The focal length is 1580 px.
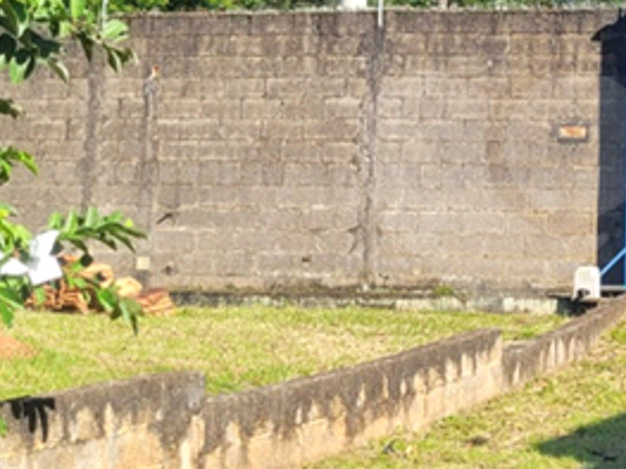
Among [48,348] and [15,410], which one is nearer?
[15,410]

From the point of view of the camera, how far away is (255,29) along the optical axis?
55.1 feet

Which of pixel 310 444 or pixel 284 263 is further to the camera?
pixel 284 263

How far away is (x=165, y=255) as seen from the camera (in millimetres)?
17106

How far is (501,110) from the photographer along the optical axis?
15875mm

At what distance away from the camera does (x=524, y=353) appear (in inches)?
449

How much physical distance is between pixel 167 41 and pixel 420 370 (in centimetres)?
801

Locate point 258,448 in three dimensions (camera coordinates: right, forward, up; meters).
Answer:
(-0.28, 8.34, -1.11)

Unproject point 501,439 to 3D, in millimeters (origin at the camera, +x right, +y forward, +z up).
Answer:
(1158, 9677, -1261)

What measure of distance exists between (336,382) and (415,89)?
758cm

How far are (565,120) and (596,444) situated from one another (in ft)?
22.5

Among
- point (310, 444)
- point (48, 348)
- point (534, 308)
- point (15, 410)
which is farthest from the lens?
point (534, 308)

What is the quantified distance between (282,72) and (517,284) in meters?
3.37

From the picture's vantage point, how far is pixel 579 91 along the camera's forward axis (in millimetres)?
15643

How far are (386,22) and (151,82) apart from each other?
2.64m

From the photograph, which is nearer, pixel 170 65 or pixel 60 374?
pixel 60 374

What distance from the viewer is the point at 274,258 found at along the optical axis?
1673 cm

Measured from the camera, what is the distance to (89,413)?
7134 millimetres

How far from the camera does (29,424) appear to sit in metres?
6.78

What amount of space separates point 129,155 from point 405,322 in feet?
13.4

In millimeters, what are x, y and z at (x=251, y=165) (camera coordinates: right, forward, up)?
(-638, 16813, 730)

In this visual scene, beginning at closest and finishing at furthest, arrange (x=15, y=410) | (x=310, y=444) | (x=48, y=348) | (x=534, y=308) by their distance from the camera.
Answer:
(x=15, y=410), (x=310, y=444), (x=48, y=348), (x=534, y=308)

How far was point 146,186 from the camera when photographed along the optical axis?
17.1m
